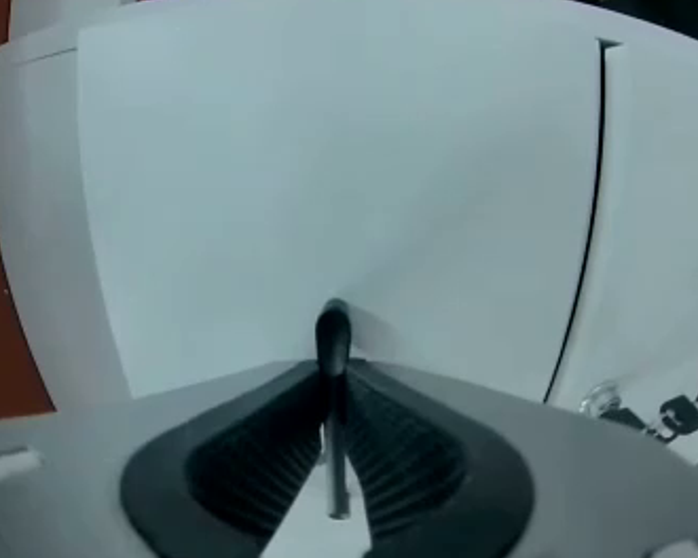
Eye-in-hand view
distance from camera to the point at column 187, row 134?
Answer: about 9.3 cm
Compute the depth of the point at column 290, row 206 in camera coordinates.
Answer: about 10.4 cm
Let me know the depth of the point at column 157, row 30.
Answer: about 7.9 cm
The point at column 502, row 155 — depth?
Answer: about 10.0 cm
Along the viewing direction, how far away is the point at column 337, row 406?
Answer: about 10.7 cm
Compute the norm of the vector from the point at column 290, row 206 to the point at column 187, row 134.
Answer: about 4.4 cm
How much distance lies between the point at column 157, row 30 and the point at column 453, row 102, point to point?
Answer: about 10.7 cm
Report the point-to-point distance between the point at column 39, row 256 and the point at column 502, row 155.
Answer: about 19.4 cm
